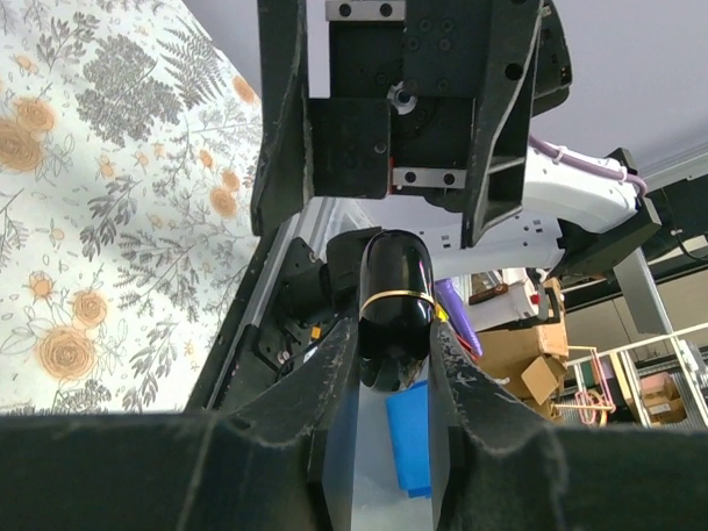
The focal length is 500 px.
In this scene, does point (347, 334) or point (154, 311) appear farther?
point (154, 311)

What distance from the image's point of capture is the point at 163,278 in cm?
49.0

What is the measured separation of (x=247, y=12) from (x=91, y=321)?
491 millimetres

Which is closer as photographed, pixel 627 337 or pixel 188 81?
pixel 188 81

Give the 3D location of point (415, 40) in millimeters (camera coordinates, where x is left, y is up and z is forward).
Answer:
(-29, 105, 231)

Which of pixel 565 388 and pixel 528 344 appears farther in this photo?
pixel 565 388

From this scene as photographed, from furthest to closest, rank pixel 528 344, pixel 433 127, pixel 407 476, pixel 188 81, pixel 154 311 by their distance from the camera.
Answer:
pixel 528 344 > pixel 407 476 > pixel 188 81 > pixel 154 311 > pixel 433 127

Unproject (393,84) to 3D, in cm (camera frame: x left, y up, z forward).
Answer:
(-2.0, 9.2, 25.3)

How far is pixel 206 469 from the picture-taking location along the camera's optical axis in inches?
1.29

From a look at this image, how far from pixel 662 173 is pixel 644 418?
3.506 meters

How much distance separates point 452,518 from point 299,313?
0.554 m

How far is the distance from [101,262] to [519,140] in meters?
0.366

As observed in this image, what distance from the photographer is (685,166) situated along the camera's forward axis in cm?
75.6

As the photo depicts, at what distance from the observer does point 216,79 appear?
68.4cm

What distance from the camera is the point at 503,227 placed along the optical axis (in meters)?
0.534

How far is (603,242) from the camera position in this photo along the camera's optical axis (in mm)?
491

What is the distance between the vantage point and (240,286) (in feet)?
1.885

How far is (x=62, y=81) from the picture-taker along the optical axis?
1.570 ft

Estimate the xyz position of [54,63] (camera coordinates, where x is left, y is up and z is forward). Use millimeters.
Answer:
(272, 184, 478)

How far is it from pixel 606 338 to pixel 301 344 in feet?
14.184

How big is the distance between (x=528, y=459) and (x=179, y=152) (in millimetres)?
592

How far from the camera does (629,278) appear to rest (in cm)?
103.8

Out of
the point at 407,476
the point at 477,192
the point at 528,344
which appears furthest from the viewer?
the point at 528,344
